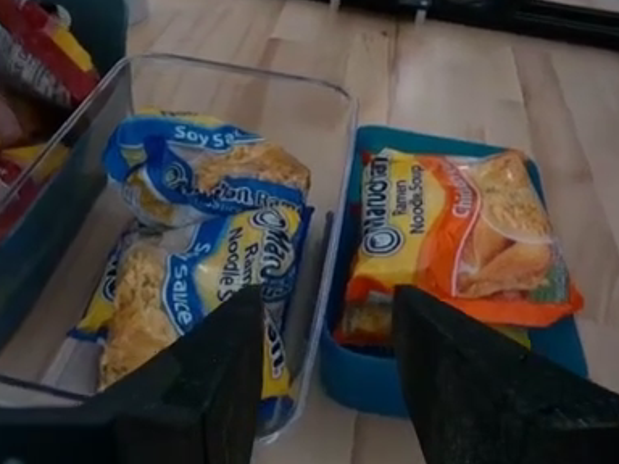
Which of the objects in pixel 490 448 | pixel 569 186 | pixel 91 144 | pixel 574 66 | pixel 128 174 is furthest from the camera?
pixel 574 66

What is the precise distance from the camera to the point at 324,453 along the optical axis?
0.905 ft

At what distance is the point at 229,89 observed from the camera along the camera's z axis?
507mm

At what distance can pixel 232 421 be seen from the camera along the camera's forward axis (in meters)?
0.073

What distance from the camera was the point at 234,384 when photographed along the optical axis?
0.072 m

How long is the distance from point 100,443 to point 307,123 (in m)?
0.463

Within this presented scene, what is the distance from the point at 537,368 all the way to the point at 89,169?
323mm

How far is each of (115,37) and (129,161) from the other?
5.92 inches

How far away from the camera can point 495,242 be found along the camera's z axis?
0.929 feet

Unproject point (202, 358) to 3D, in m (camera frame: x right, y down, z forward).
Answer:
(-0.015, 0.017, 0.072)

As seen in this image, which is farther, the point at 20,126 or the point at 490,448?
the point at 20,126

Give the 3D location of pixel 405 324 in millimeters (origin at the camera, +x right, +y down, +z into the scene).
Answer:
(17, 17, 97)

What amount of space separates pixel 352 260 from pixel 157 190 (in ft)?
0.390

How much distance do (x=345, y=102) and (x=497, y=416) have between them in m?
0.473

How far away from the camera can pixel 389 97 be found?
53.1 centimetres

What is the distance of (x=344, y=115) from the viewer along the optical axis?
0.498 metres

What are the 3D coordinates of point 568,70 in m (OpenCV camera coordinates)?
(0.304, -0.191, 0.620)

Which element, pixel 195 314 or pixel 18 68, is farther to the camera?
pixel 18 68

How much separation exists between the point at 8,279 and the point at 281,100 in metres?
0.310

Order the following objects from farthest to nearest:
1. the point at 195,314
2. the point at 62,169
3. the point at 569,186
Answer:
the point at 569,186 → the point at 62,169 → the point at 195,314

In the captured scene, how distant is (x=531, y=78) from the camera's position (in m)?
0.593

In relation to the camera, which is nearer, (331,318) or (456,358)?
(456,358)

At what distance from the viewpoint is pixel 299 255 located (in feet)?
0.961
